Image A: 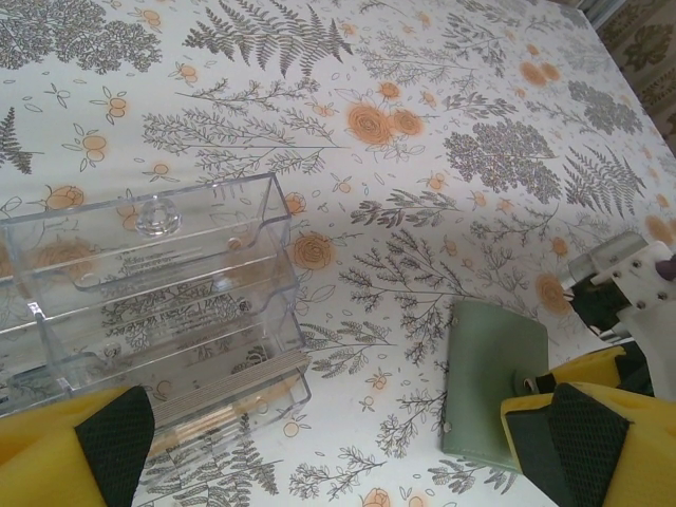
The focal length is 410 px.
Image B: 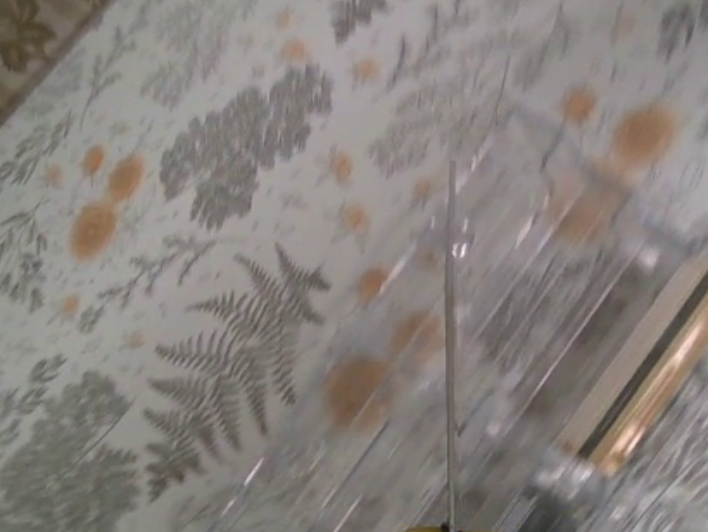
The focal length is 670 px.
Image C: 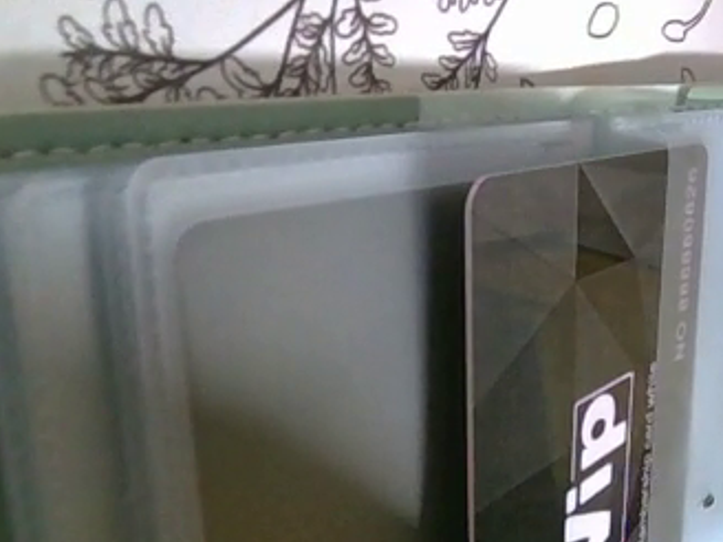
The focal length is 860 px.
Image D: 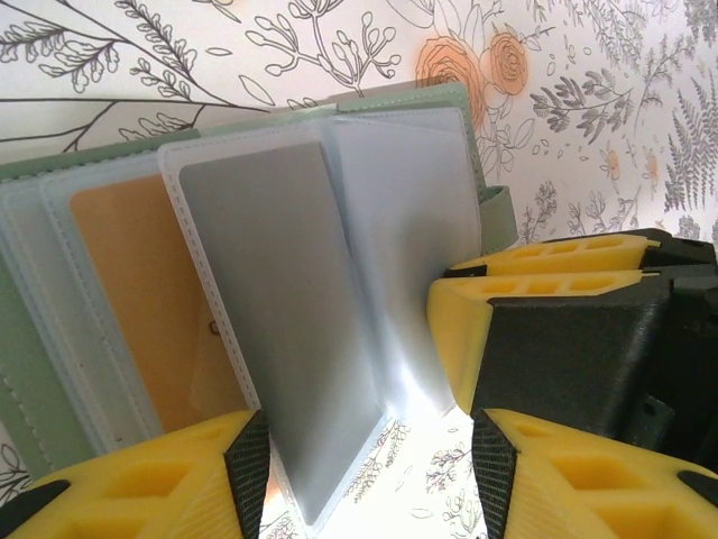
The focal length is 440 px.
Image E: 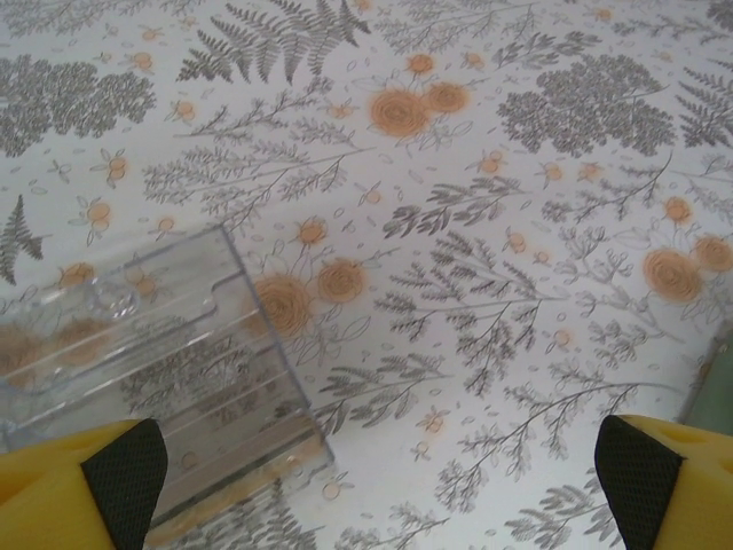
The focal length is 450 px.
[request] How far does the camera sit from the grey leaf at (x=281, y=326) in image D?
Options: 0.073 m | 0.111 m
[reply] 0.111 m
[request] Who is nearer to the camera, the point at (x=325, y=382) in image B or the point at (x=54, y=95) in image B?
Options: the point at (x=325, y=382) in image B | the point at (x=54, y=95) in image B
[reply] the point at (x=325, y=382) in image B
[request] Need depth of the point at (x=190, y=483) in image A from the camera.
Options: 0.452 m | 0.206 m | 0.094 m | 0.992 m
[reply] 0.206 m
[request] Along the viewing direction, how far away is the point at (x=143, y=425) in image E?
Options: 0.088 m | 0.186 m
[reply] 0.088 m
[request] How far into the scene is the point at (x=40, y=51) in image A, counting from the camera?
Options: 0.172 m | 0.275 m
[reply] 0.275 m
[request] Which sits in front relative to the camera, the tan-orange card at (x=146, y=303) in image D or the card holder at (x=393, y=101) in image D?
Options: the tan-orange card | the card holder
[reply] the tan-orange card
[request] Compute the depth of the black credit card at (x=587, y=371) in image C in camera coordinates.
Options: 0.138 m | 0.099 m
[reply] 0.099 m
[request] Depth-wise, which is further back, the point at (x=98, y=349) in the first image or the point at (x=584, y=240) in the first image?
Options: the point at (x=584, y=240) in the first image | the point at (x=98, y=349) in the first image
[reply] the point at (x=584, y=240) in the first image
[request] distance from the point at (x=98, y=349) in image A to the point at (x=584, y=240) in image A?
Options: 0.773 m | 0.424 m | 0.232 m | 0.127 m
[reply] 0.424 m
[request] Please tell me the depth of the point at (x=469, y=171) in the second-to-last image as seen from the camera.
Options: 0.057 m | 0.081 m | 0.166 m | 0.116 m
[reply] 0.166 m
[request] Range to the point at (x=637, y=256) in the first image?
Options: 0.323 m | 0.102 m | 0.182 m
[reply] 0.182 m
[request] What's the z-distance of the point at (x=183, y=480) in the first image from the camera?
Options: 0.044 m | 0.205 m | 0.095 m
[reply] 0.205 m
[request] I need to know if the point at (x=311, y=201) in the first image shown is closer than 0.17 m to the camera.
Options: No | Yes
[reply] No
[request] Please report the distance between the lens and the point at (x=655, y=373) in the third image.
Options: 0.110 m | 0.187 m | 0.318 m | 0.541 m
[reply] 0.110 m
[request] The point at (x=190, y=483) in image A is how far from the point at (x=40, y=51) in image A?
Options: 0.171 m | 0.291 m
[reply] 0.291 m
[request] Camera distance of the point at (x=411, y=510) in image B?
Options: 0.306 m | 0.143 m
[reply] 0.306 m
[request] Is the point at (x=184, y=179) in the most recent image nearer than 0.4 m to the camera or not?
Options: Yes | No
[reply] Yes
